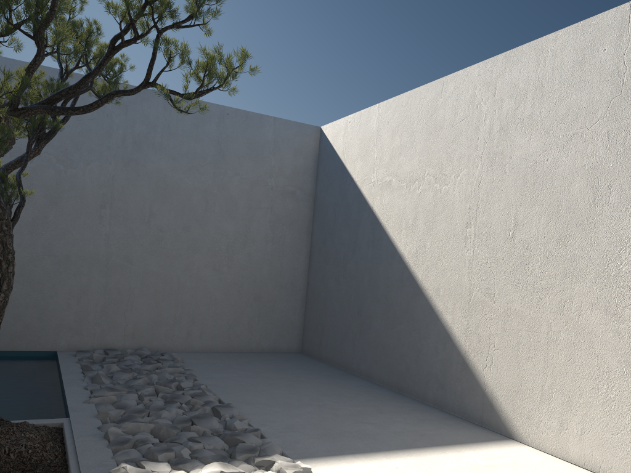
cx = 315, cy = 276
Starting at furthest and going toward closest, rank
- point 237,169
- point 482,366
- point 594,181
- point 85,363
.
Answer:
1. point 237,169
2. point 85,363
3. point 482,366
4. point 594,181

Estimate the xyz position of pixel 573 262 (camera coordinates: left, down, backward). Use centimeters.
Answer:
(-161, -9, -339)

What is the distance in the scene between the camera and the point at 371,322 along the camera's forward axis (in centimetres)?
533

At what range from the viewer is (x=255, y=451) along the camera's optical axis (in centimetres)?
295

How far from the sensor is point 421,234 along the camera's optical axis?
15.6 ft

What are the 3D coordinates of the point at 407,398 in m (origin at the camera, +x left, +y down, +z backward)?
(-0.79, 1.05, -4.67)

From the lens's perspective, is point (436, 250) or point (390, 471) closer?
point (390, 471)

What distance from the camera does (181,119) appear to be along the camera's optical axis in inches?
230

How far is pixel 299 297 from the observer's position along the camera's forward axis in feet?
21.7

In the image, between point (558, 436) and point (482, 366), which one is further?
point (482, 366)

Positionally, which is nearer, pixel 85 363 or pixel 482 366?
pixel 482 366

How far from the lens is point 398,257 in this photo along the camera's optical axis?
5.01 m

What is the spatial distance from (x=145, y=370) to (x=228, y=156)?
102 inches

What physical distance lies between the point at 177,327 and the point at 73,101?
317 cm

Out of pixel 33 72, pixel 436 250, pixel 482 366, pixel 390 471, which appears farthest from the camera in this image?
pixel 436 250

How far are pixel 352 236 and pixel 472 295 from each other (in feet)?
6.21

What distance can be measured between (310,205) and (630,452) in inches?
174

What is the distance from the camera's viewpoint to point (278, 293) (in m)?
6.47

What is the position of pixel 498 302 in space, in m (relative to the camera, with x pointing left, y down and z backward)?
(-1.31, 0.19, -3.91)

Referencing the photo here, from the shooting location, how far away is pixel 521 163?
381 centimetres

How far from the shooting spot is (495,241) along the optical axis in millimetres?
3981

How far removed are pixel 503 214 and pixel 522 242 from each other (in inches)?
10.9

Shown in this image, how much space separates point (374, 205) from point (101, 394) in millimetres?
3047
